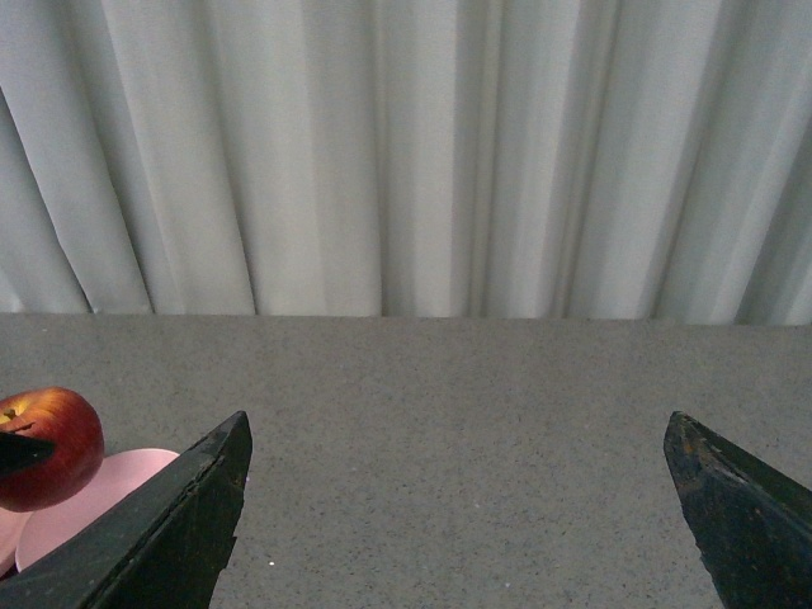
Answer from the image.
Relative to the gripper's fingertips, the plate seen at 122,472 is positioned 24.6 cm to the left, 25.6 cm down and 21.7 cm forward.
